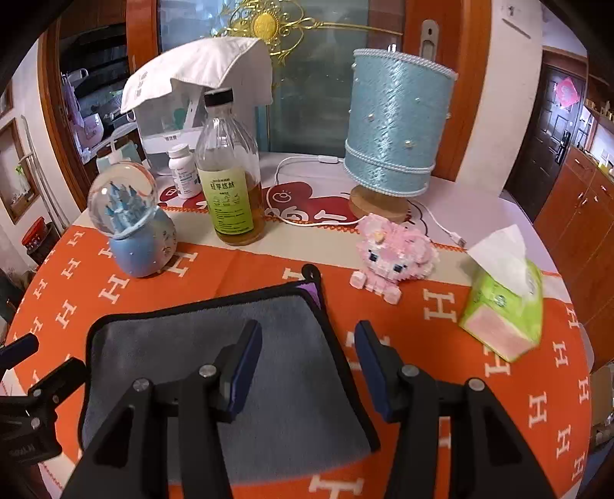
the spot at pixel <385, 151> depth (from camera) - 252 mm.
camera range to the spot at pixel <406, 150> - 239 mm.
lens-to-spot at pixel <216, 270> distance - 283 mm.
